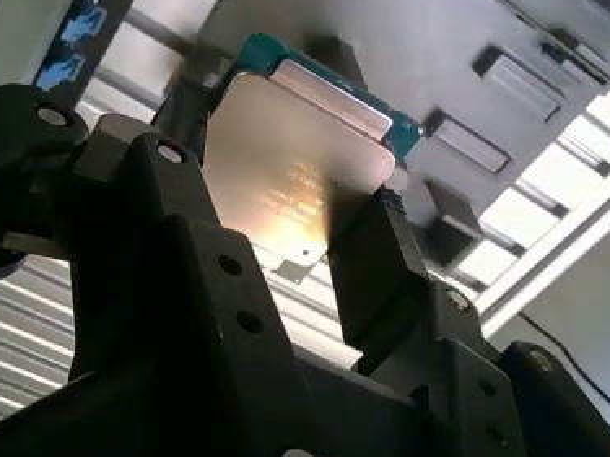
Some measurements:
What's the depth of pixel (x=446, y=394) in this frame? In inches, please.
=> 3.6
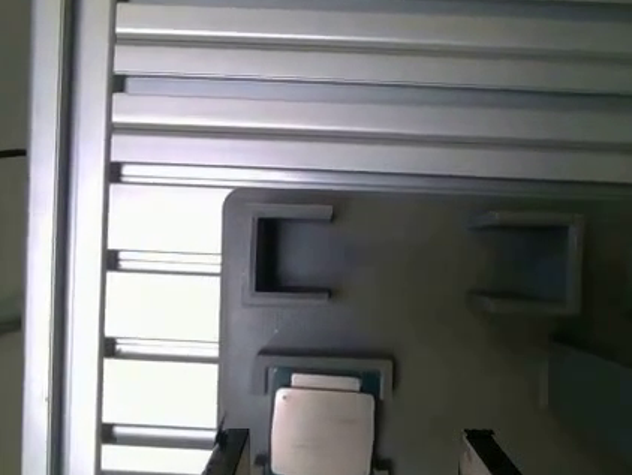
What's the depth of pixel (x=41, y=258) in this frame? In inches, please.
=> 10.4
